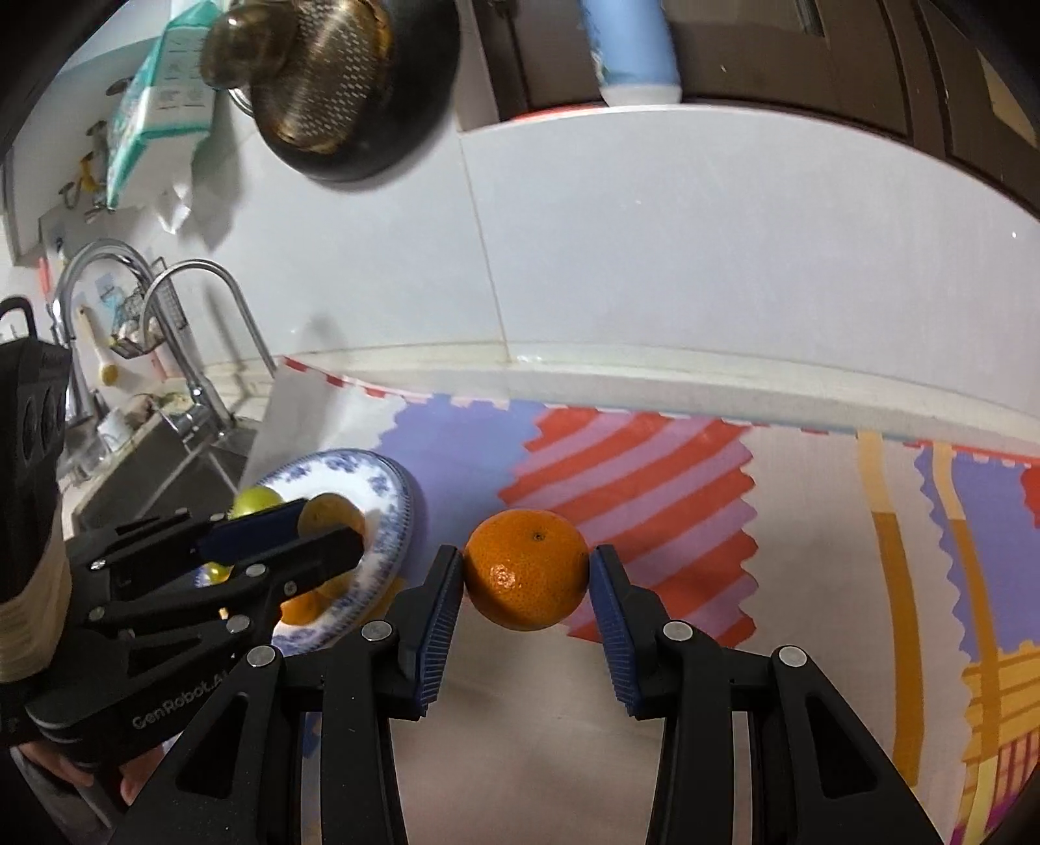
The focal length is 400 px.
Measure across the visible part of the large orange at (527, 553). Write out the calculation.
True size ≈ 3.9 cm
Edges: (527, 509), (527, 631)
Size in the image = 631 − 509 = 122 px
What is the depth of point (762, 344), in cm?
26.0
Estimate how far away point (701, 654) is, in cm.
6.8
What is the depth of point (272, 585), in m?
0.106
